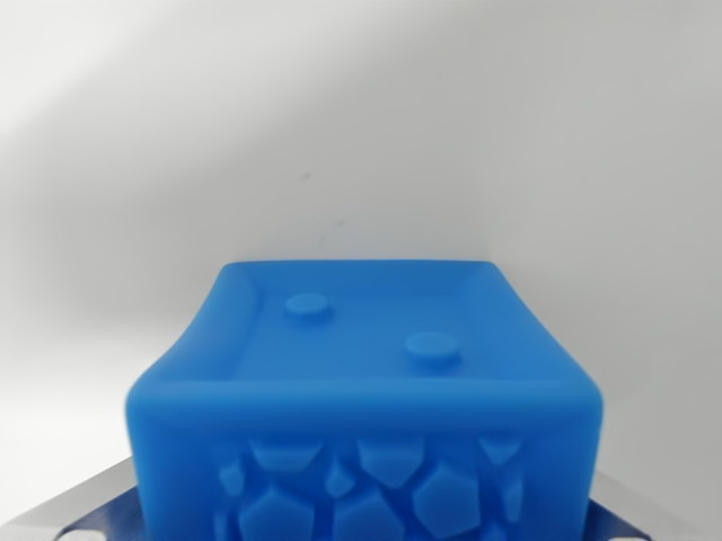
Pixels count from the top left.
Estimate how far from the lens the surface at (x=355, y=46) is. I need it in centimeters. 10.1cm.
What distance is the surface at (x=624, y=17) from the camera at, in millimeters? 99mm.
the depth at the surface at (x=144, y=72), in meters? 0.102m.
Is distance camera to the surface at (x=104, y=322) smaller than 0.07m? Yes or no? No.
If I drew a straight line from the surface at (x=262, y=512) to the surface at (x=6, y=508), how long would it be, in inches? 3.8in.
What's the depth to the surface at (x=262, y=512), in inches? 2.7in.
